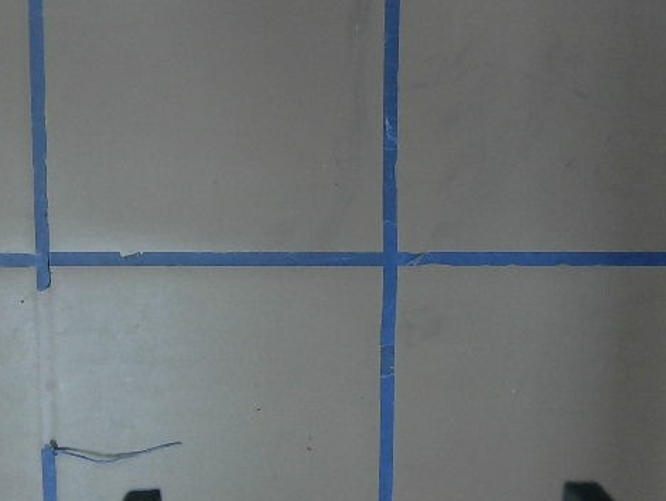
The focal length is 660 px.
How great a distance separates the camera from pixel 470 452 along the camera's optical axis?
0.48 m

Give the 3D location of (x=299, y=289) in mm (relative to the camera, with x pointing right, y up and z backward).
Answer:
(-24, -28, -468)

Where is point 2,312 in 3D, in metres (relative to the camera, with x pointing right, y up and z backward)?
(-0.237, -0.044, -0.462)

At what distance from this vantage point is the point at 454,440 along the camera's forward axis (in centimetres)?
48.2

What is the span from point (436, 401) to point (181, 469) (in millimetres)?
193

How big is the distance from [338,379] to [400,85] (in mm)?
212

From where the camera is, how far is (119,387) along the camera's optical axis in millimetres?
470

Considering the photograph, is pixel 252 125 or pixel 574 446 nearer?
pixel 252 125

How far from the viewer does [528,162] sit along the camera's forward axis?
18.35 inches

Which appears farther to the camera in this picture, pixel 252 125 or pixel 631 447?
pixel 631 447

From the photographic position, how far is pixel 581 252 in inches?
18.64

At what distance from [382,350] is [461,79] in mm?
197

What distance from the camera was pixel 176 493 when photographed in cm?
47.8

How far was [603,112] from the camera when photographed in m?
0.47

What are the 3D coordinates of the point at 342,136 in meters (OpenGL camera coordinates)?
(0.007, 0.079, -0.460)

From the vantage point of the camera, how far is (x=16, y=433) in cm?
47.0

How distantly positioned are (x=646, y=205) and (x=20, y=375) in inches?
18.24

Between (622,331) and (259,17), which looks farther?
(622,331)

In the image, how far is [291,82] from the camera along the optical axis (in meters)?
0.46

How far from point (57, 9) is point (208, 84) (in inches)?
4.49

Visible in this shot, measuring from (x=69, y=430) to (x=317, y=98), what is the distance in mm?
298
